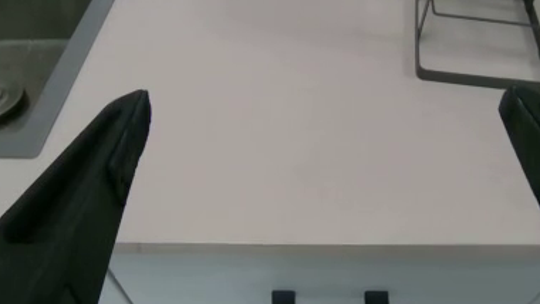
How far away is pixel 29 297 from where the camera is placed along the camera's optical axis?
0.070m

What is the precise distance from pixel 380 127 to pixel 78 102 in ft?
0.832

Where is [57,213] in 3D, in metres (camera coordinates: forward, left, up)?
(0.088, 0.038, -0.011)

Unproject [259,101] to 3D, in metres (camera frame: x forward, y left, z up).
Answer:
(0.398, 0.008, 0.043)

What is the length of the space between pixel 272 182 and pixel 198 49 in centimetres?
17.1

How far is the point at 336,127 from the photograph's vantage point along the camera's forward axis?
37.7 cm

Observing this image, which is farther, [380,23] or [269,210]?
[380,23]

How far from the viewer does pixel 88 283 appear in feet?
0.301

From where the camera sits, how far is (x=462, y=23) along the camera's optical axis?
0.452 m

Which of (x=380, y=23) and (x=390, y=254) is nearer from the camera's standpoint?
(x=390, y=254)

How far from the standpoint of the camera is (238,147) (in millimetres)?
368

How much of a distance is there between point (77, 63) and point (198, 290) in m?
0.232

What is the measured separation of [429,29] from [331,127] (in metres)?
0.163

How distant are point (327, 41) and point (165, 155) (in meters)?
0.190

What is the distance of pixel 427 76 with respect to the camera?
1.324ft

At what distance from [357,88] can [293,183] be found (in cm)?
11.4

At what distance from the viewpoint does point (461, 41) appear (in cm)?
43.4

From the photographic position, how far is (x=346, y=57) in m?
0.428

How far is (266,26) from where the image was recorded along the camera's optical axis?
1.516ft

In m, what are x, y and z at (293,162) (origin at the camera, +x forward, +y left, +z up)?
(0.356, -0.019, -0.008)
